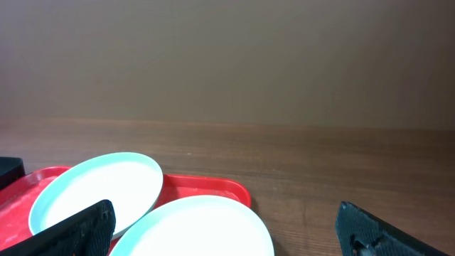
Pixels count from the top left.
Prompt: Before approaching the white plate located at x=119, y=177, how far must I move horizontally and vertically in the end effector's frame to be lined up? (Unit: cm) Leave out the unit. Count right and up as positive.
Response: (-19.0, -17.8)

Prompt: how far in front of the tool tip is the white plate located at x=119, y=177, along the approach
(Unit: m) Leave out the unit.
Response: 0.259

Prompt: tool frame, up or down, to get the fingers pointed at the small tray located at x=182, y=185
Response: down

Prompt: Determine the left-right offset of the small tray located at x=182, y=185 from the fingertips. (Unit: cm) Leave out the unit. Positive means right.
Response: -7.5

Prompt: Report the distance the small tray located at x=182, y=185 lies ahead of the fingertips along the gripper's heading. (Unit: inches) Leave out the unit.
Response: 9.6

